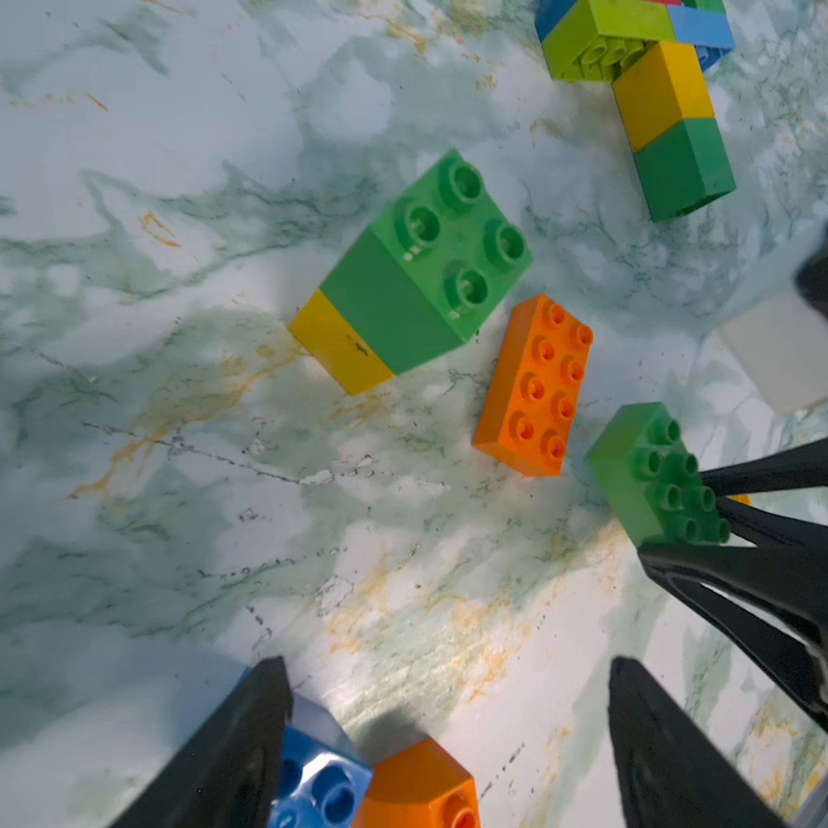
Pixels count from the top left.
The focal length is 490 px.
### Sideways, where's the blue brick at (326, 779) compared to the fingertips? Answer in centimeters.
Just about 2.7 cm to the left.

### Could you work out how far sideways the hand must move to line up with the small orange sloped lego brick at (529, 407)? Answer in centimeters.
Looks like 3.6 cm to the right.

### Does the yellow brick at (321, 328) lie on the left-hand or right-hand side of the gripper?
Confirmed: left.

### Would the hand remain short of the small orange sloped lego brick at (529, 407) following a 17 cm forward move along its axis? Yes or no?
no

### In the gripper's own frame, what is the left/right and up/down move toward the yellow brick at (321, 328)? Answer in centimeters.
You'd move 3.5 cm to the left and 4.2 cm up.

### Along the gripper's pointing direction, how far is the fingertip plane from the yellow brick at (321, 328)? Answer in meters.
Approx. 0.080 m.

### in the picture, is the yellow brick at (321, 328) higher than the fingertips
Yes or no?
Yes.

